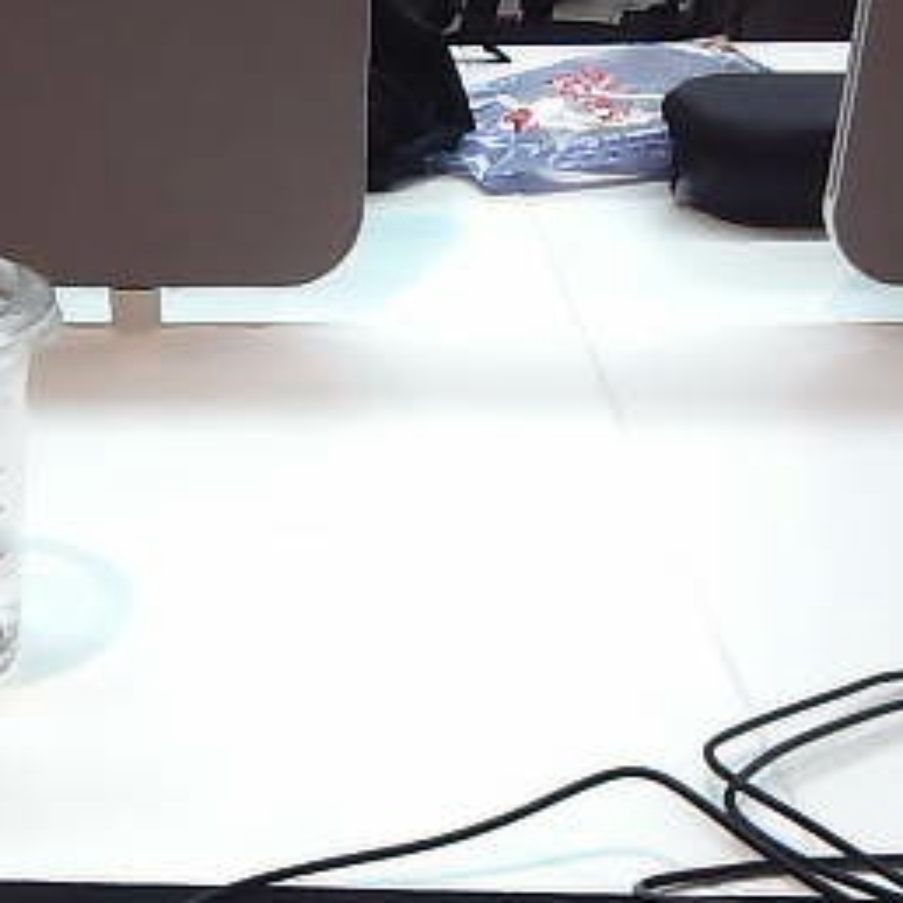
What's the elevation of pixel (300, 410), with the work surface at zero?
0 centimeters
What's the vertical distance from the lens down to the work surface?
24 centimeters
